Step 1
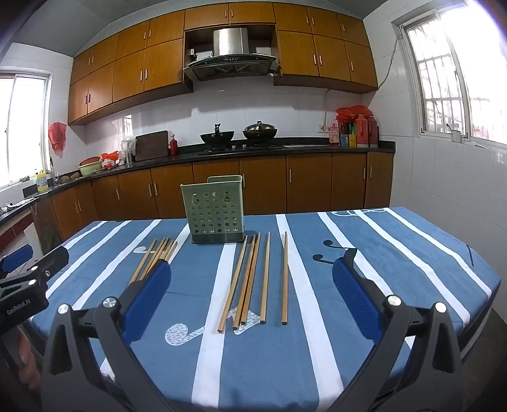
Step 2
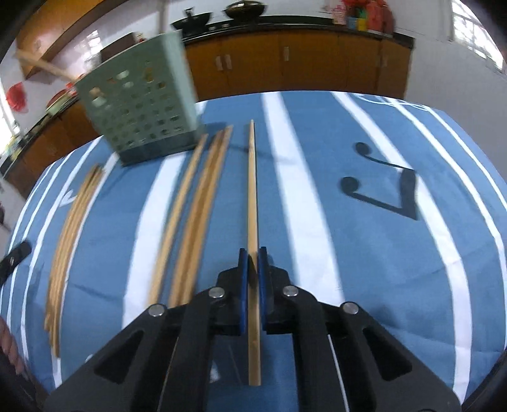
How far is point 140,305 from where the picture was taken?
12 cm
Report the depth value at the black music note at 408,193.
15 cm
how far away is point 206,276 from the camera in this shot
13 cm
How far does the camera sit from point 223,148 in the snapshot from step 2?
21 cm
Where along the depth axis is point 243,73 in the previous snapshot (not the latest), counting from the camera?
169 cm
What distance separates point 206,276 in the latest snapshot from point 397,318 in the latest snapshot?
14 cm
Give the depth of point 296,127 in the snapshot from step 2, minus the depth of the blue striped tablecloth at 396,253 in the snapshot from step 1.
-10 cm
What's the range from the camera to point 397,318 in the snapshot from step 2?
9 cm
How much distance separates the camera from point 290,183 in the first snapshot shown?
160 cm
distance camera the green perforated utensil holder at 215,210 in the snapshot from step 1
42 cm
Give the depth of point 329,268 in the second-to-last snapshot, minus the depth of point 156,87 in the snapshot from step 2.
17 cm
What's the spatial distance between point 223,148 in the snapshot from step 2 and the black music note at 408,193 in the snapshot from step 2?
20 cm
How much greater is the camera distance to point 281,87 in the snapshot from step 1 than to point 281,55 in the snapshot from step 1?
43 cm
